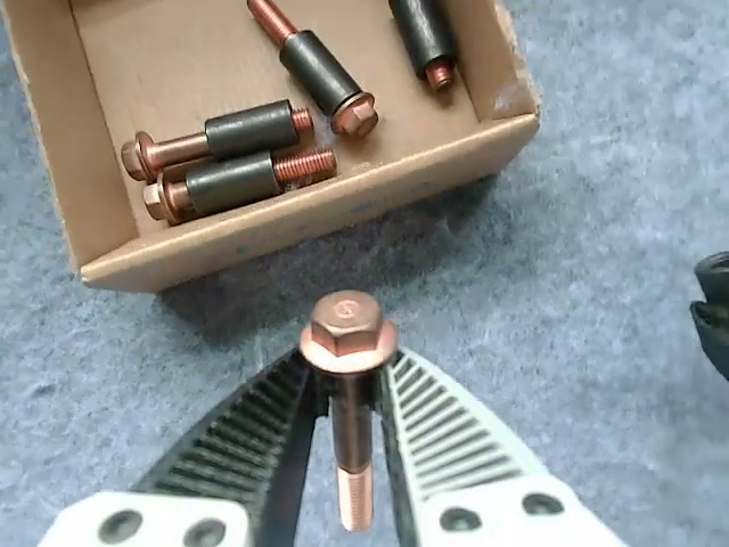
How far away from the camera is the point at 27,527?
0.682 ft

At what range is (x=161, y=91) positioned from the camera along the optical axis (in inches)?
8.70

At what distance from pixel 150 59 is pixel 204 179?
6.7 centimetres

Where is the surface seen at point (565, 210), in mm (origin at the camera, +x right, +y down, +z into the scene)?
(81, -26, 207)

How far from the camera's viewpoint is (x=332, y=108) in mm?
203

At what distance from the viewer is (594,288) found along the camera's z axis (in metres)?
0.203

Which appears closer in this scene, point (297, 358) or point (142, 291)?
point (297, 358)

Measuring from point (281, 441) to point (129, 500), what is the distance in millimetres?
27

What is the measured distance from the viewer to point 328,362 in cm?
11.6

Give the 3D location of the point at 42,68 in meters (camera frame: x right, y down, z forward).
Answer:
(-0.119, -0.076, 0.190)

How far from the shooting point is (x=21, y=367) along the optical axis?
21.6 cm

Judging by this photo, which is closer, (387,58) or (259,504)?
(259,504)

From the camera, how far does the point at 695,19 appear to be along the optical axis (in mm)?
208

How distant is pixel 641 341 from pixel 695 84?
0.105m

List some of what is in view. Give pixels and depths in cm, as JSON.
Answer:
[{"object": "copper bolt", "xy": [352, 433], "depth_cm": 12.9}, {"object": "cardboard box", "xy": [285, 222], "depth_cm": 17.6}]

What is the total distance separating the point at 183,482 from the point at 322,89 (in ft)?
0.526

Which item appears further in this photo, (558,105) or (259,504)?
(558,105)

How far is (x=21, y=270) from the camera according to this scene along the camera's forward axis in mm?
220
